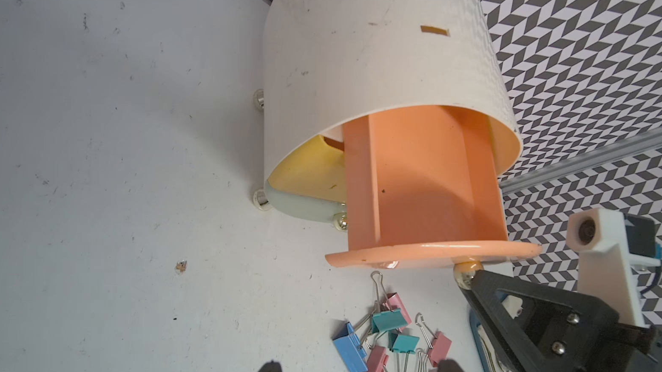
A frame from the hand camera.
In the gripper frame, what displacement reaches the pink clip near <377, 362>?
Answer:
Right: 4.4 cm / down: 26.6 cm / forward: 19.4 cm
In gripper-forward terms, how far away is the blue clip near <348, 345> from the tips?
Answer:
Approx. 18.2 cm
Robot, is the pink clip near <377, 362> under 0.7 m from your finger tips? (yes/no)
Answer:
Yes
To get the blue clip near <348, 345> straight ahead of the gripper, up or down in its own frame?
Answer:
Down
